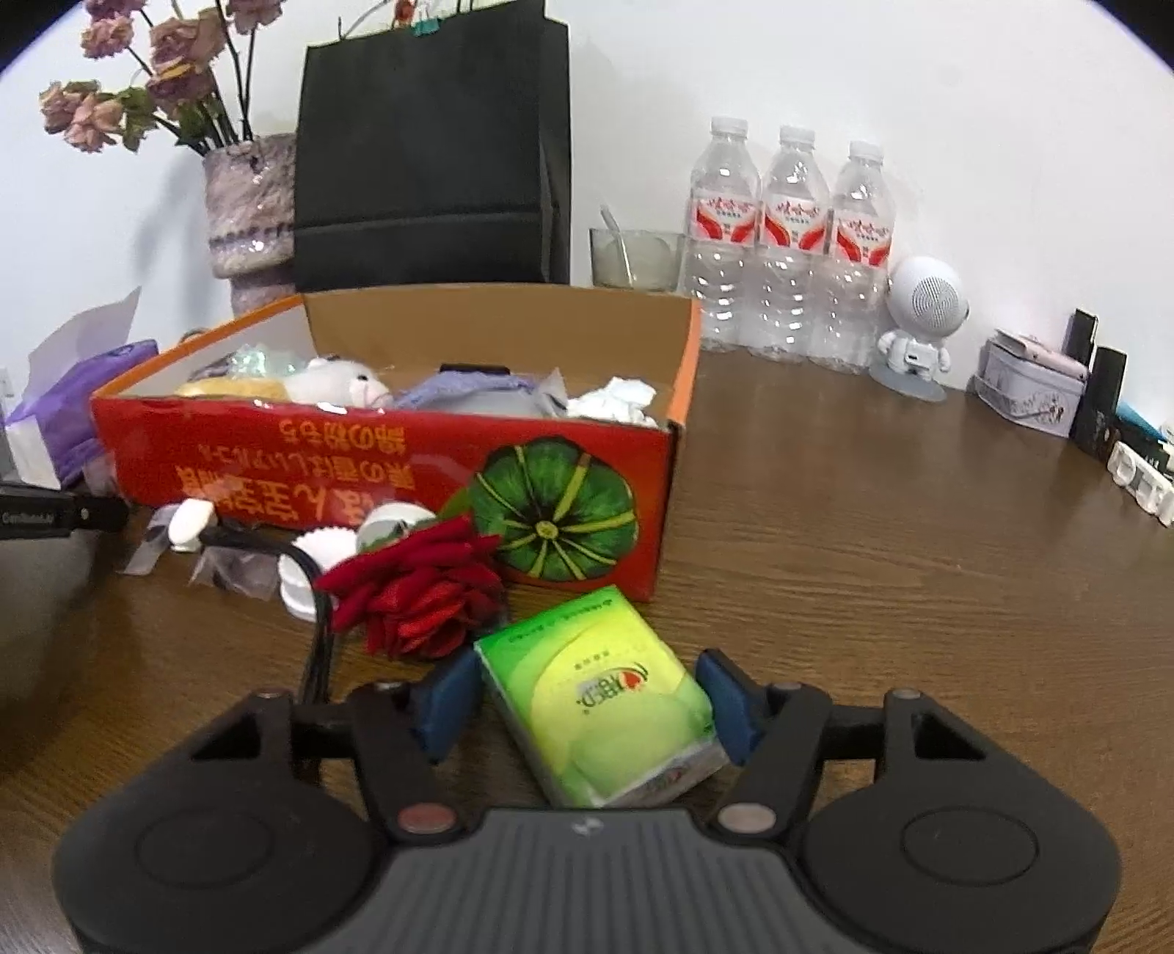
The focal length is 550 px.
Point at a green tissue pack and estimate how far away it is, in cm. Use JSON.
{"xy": [609, 720], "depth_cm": 12.0}
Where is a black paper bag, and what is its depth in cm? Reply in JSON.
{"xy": [434, 144], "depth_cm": 36.7}
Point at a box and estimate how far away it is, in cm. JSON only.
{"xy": [1033, 395], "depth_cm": 39.7}
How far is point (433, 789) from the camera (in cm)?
6.2
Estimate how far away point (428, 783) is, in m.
0.063
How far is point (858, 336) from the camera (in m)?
0.456
